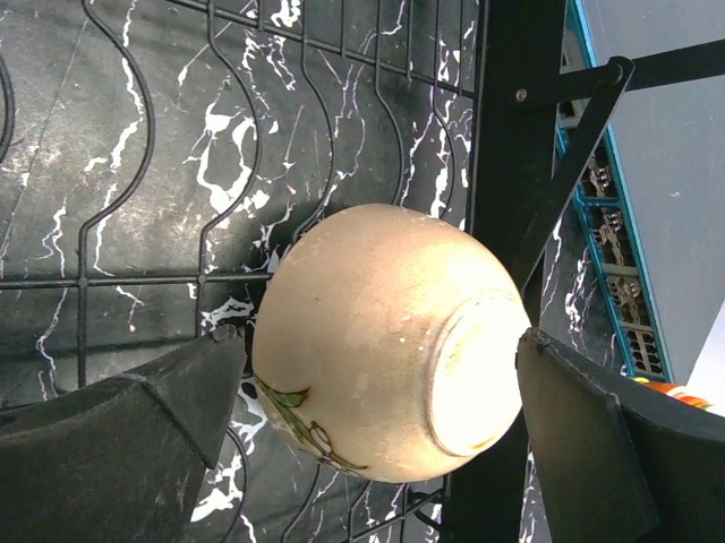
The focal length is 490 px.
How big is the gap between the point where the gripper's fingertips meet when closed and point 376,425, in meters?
0.030

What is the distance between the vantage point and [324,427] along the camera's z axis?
0.159 metres

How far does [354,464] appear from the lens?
16.3cm

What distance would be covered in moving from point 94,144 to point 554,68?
187mm

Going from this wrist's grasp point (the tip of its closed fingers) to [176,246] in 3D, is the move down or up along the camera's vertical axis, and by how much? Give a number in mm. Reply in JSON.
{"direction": "up", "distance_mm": 29}

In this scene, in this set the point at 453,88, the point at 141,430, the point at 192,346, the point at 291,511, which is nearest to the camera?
the point at 141,430

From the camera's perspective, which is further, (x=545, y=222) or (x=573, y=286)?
(x=573, y=286)

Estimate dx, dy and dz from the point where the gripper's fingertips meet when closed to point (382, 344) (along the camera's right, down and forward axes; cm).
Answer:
(0.2, 0.3, 0.0)

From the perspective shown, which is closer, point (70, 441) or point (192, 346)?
point (70, 441)

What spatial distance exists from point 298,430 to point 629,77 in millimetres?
180

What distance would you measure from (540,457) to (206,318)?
138mm

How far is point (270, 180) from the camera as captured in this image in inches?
8.31

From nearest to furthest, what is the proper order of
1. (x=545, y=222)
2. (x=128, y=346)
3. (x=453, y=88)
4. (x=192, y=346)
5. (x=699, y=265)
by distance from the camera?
1. (x=192, y=346)
2. (x=128, y=346)
3. (x=545, y=222)
4. (x=453, y=88)
5. (x=699, y=265)

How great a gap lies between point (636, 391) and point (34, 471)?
9.7cm

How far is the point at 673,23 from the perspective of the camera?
13.39 inches

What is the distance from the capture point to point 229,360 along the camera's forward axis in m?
0.141

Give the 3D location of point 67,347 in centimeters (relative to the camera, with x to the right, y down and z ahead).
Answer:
(-10.0, 2.6, 17.4)

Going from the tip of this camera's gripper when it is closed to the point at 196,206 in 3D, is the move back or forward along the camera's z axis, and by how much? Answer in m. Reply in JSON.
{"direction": "forward", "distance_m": 0.045}

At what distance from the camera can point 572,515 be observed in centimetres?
9.7

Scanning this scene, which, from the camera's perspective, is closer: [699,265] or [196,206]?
[196,206]

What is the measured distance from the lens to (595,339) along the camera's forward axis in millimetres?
409

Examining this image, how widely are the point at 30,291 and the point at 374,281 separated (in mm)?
111

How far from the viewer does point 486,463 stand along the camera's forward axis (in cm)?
25.4

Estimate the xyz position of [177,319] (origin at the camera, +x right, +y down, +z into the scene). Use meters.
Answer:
(-0.071, 0.019, 0.195)

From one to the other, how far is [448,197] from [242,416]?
0.519 ft

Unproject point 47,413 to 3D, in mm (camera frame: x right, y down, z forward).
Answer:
(-52, 23, 84)

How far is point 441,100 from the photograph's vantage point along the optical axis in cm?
26.6
